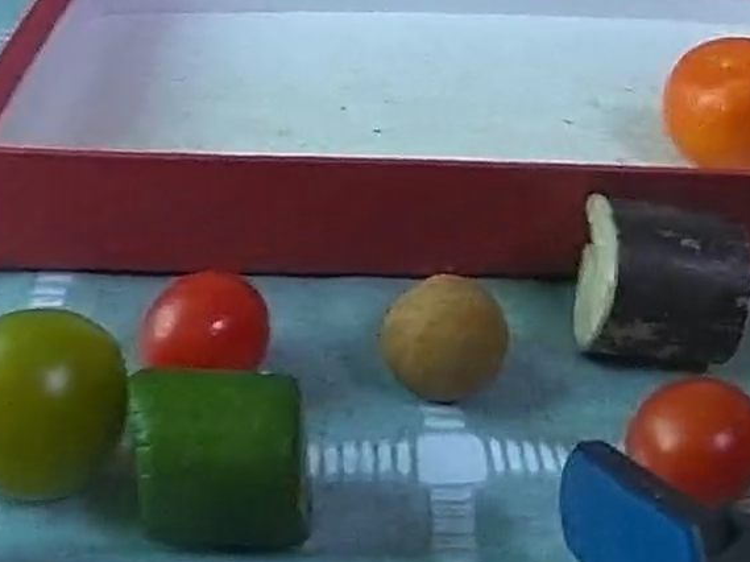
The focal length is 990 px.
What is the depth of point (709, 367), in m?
0.207
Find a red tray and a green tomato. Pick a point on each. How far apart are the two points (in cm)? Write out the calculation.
Red tray: at (286, 100), depth ≈ 32.0 cm
Green tomato: at (37, 387), depth ≈ 16.5 cm
Difference across the image ≈ 8.1 cm
Depth difference = 32.0 − 16.5 = 15.5 cm
Total distance = √(difference across the image² + depth difference²) = √(8.1² + 15.5²) = 17.5 cm
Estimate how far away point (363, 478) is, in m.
0.183
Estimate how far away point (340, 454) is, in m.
0.188
